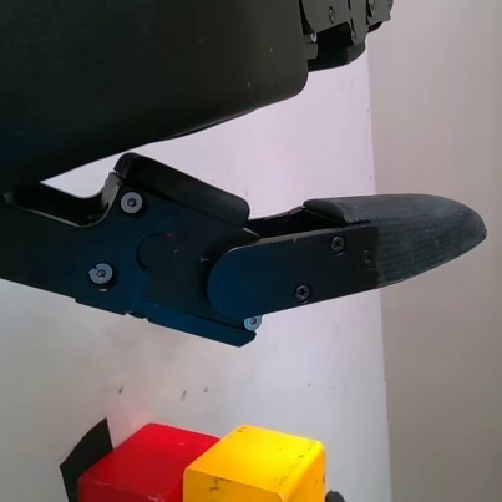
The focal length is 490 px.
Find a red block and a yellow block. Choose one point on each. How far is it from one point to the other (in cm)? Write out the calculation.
Red block: at (143, 470), depth ≈ 20.5 cm
Yellow block: at (254, 465), depth ≈ 19.9 cm
Gap in the image plane ≈ 4.7 cm
Depth gap = 20.5 - 19.9 = 0.6 cm
Straight-line distance = sqrt(gap in the image plane^2 + depth gap^2) = sqrt(4.7^2 + 0.6^2) = 4.7 cm
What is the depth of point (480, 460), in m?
0.68
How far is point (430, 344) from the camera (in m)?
0.65
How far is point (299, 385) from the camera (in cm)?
41.4
